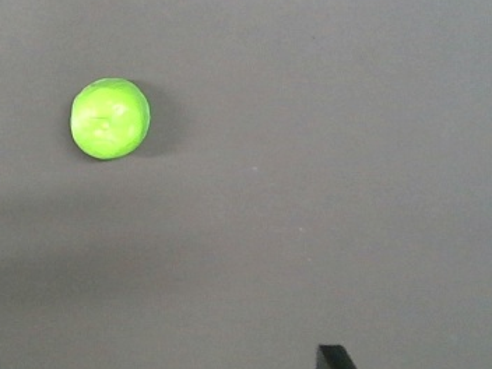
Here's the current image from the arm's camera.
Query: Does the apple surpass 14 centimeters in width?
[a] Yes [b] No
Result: [b]
